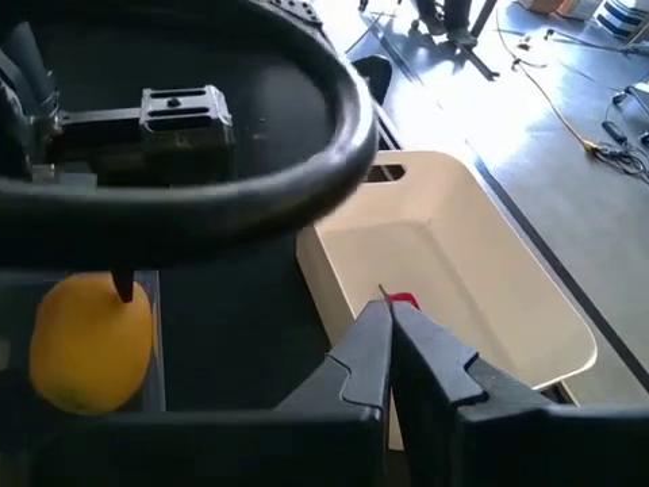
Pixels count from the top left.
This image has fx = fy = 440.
Input: Is point <578, 62> farther from the camera than point <411, 179>, or is it the other way around?
Output: point <578, 62>
Input: closer one? point <495, 257> / point <605, 80>
Output: point <495, 257>
Input: What is the depth value of point <375, 195>? Use cm. Leave out the unit.
Output: 36.0
